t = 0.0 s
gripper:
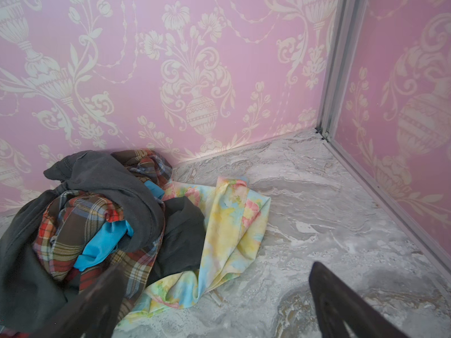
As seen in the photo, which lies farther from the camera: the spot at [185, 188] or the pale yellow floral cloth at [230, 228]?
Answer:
The spot at [185, 188].
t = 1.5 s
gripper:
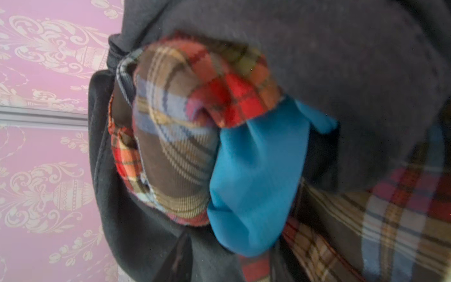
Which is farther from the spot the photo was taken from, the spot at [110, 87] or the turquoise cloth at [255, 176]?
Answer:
The spot at [110, 87].
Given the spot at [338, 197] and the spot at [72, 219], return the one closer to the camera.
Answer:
The spot at [338, 197].
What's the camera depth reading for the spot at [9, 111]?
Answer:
~579 mm.
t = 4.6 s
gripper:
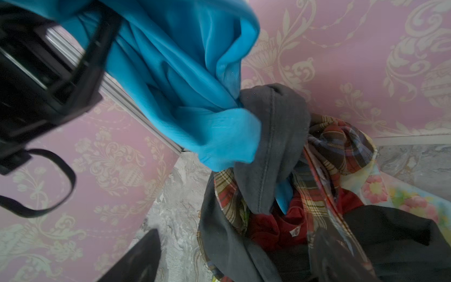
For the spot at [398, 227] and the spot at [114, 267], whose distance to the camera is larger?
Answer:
The spot at [398, 227].
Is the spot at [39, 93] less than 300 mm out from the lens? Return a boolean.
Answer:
True
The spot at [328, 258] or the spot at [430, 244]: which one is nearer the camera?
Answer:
The spot at [328, 258].
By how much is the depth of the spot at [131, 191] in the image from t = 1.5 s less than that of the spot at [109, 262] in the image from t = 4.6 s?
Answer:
560 mm.
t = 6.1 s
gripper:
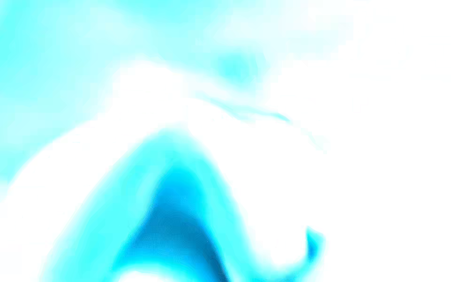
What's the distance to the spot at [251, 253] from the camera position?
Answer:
~130 mm.
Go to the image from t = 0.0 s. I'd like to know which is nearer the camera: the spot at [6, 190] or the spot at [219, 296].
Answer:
The spot at [219, 296].
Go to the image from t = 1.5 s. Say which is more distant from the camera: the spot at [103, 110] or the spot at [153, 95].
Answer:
The spot at [103, 110].
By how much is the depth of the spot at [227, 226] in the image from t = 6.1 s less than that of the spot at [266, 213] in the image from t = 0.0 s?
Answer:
258 mm.
